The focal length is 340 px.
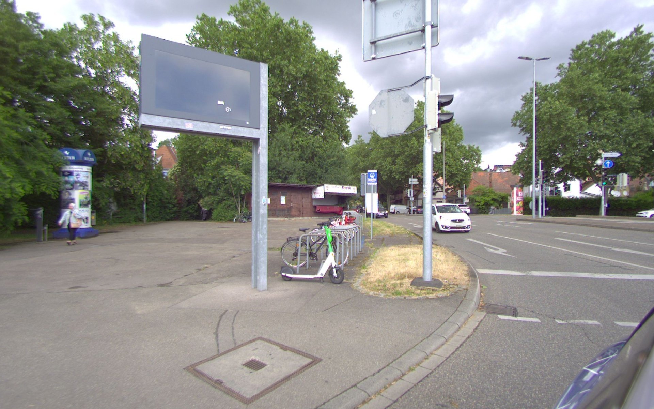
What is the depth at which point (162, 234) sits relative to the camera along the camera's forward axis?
55.6 feet

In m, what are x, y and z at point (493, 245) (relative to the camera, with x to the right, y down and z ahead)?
(6.01, 1.53, 11.90)

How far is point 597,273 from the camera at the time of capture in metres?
7.31

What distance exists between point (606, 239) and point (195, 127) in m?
14.7

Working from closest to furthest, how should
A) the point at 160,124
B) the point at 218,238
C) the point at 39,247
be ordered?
the point at 160,124, the point at 39,247, the point at 218,238

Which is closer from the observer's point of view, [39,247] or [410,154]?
[39,247]

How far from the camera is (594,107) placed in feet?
133

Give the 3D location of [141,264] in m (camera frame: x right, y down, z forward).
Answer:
(-4.57, 1.56, 8.54)

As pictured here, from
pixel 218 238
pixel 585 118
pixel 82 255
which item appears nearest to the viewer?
pixel 82 255

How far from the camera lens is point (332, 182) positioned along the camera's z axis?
30258mm

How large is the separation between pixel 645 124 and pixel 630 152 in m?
2.72

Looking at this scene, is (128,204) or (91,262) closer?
(91,262)

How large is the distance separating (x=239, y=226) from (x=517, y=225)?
54.2 feet

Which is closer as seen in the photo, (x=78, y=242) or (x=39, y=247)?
(x=39, y=247)

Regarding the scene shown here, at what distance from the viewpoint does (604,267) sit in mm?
7868

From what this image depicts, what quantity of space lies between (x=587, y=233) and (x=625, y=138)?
29531 millimetres

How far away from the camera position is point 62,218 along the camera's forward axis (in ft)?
41.9

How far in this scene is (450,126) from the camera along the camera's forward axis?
5778cm

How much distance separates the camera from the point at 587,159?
36412 mm

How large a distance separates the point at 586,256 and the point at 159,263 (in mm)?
11561

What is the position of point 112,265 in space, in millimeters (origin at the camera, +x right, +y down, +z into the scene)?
(-5227, 1551, 8409)

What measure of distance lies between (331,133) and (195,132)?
97.2 ft

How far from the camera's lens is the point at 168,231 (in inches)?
728
